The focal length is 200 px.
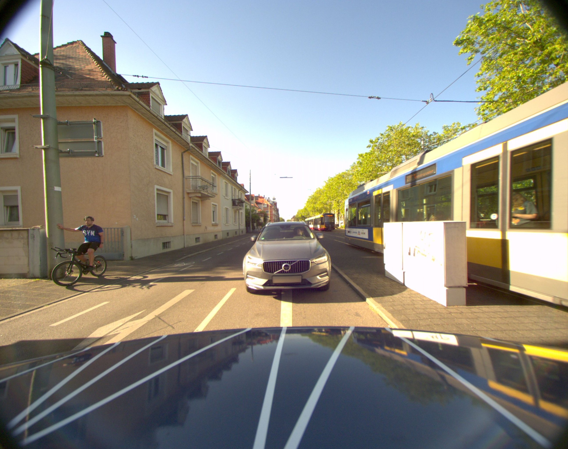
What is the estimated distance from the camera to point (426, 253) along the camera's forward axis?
3598 millimetres

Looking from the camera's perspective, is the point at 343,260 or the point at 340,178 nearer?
the point at 343,260

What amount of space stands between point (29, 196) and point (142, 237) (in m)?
5.11

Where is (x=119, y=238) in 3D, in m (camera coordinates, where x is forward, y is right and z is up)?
(9.20, -7.64, -0.55)

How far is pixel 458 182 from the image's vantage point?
427 cm

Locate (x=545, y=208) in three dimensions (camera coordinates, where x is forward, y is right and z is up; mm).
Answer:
(2810, 3669, 256)

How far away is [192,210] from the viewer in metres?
15.6

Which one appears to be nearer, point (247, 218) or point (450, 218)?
point (450, 218)

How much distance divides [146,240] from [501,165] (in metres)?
12.9

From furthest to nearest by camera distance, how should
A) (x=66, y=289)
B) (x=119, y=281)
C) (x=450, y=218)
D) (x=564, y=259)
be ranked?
(x=119, y=281)
(x=66, y=289)
(x=450, y=218)
(x=564, y=259)

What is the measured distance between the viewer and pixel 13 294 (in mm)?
4991

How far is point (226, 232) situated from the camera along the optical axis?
23.8m

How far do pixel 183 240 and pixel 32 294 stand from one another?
8.85 metres

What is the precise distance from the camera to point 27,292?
5.21m

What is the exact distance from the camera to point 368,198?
28.4ft

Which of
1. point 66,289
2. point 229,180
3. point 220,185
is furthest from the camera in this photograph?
point 229,180

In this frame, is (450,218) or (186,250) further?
(186,250)

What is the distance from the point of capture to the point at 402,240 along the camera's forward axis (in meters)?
4.38

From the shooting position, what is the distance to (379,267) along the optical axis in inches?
269

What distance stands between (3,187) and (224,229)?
15.1m

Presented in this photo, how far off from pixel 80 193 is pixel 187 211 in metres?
5.84

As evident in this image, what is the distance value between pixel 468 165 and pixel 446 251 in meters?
2.02

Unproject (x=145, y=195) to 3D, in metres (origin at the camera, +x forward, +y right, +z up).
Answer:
(10.30, -7.22, 1.60)
